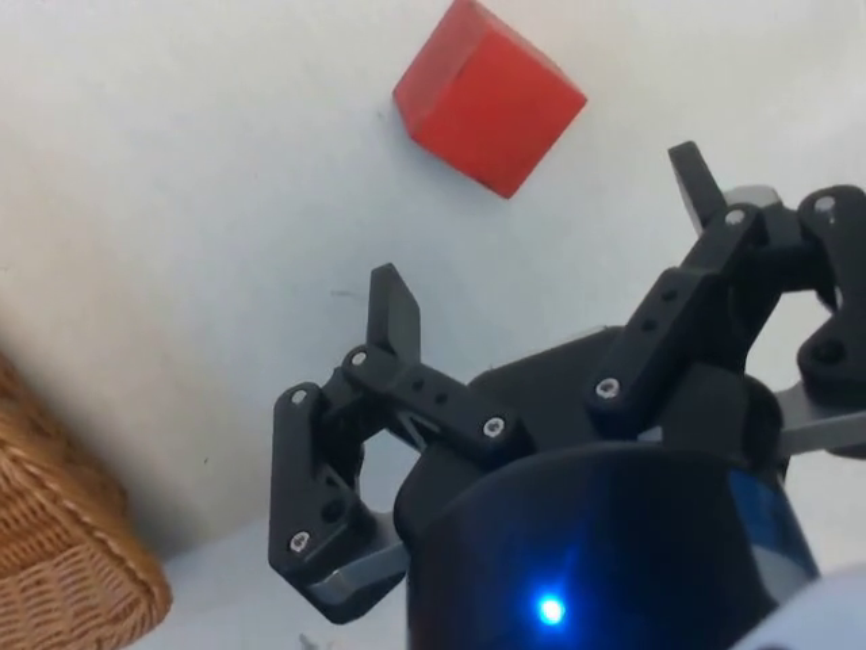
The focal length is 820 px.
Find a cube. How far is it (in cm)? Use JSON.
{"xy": [485, 102], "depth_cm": 30.0}
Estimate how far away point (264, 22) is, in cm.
31.9
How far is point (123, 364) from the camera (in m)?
0.40
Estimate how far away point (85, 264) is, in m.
0.36
